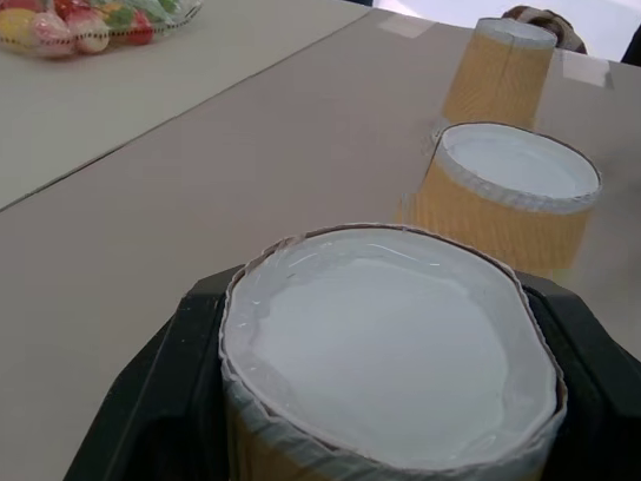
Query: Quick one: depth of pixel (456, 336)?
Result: 70mm
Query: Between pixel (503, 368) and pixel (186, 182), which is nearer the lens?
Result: pixel (503, 368)
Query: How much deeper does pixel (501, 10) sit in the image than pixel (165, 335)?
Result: 1245mm
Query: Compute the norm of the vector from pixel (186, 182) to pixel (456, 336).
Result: 226mm
